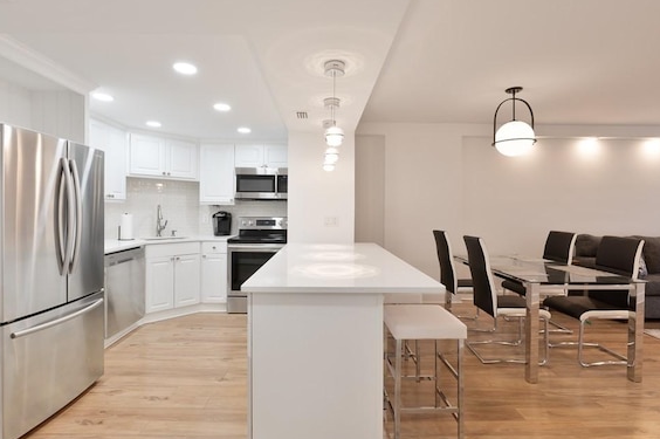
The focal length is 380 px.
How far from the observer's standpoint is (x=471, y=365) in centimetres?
300

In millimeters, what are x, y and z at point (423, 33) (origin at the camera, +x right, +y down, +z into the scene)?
(575, -1152, 2331)

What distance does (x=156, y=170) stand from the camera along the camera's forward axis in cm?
464

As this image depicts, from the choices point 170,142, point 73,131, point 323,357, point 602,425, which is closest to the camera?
point 323,357

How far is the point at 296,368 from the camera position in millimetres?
1789

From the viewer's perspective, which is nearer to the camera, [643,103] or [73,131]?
[73,131]

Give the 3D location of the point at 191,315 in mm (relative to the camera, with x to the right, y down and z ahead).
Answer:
(-1658, 1144, 4525)

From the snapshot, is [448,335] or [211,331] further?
[211,331]

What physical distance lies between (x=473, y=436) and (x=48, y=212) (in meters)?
2.62

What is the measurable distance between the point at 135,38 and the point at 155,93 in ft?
3.42

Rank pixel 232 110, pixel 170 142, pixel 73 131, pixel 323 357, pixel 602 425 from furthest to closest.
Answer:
pixel 170 142 > pixel 232 110 > pixel 73 131 > pixel 602 425 > pixel 323 357

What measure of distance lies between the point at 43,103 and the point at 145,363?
86.1 inches

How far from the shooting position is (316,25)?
1712 millimetres

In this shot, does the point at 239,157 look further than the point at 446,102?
Yes

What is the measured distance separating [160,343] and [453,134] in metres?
4.12

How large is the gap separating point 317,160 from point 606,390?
3.09m

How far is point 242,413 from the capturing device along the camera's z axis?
2.25m

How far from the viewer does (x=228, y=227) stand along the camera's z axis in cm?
524

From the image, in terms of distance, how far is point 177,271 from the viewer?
441 centimetres

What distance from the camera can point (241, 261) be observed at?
15.1ft

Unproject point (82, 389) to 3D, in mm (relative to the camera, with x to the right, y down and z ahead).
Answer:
(-1580, 1081, 2417)

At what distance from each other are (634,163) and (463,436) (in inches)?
201

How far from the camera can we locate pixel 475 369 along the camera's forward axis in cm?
292
